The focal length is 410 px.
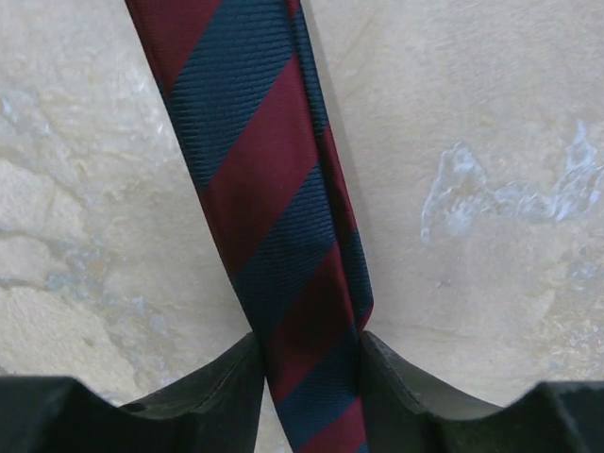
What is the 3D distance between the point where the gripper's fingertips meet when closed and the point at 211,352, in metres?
0.038

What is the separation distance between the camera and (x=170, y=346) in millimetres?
153

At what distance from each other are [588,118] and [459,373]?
4.06 inches

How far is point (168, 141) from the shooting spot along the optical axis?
12.0 centimetres

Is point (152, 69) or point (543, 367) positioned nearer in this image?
point (152, 69)

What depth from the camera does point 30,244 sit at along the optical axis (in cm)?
13.4

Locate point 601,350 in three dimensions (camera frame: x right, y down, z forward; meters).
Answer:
(0.120, 0.050, 0.158)

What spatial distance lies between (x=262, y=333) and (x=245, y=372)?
34 mm

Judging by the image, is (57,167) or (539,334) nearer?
(57,167)

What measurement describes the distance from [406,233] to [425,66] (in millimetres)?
51

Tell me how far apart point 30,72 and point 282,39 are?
0.069 m

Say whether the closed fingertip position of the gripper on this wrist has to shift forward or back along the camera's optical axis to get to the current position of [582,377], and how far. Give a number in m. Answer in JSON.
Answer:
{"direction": "forward", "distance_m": 0.018}

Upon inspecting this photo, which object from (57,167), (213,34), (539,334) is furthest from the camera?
(539,334)

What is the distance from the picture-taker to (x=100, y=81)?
0.370 feet

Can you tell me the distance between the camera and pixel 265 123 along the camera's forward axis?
0.111 m

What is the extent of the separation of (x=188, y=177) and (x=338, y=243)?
0.165 ft

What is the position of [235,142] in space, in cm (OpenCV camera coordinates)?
(-1.8, -2.3, 11.3)

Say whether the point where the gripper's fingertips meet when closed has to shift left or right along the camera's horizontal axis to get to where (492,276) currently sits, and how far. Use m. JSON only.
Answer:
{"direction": "right", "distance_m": 0.065}

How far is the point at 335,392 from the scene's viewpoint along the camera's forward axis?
0.144 meters

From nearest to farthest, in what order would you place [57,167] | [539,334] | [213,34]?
[213,34], [57,167], [539,334]

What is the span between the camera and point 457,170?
0.410ft

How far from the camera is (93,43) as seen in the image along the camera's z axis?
0.109 metres

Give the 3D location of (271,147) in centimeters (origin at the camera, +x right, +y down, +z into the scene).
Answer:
(-0.8, -2.2, 11.4)

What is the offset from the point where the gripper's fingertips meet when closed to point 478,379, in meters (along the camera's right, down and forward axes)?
(0.070, 0.025, 0.018)

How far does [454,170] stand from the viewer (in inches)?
4.92

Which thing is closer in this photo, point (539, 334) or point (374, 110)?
point (374, 110)

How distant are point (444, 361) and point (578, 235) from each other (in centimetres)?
6.7
